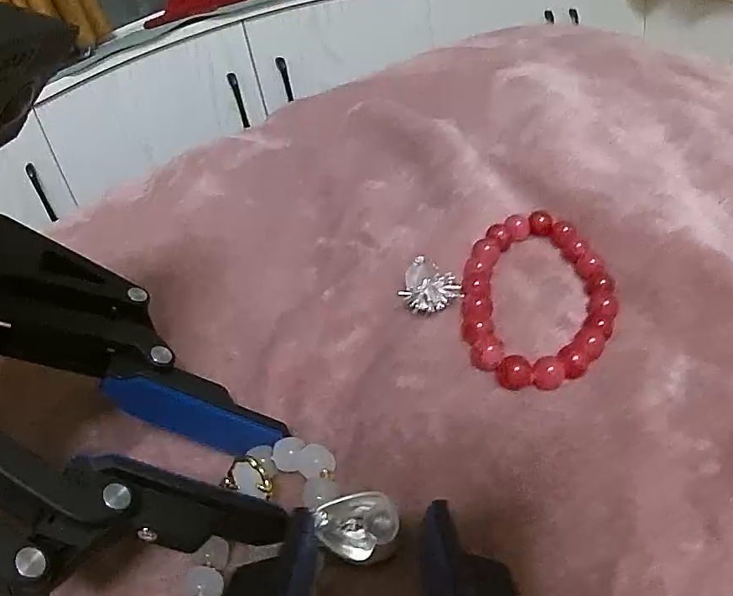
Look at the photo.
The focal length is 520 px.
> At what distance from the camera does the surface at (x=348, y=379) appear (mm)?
159 mm.
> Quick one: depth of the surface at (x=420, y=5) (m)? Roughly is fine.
0.85 m.
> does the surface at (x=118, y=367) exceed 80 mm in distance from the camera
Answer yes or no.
Yes.
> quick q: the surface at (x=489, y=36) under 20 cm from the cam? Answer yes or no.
No.
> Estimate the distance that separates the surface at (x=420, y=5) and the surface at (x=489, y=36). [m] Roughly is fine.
0.54 m.
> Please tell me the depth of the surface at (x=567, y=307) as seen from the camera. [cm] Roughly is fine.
16 cm.
